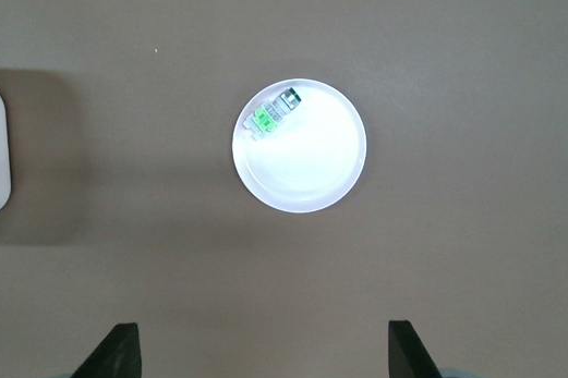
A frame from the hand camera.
left or right the pink plate @ (317, 181): right
the pink plate @ (317, 181) camera distance: 60.0 centimeters
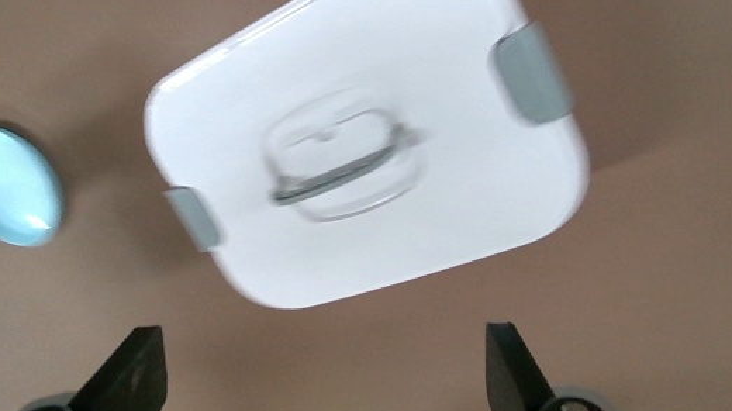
left or right the white rounded-rectangular plastic box @ (373, 121): right
the white rounded-rectangular plastic box @ (373, 121) camera distance: 41.2 centimeters
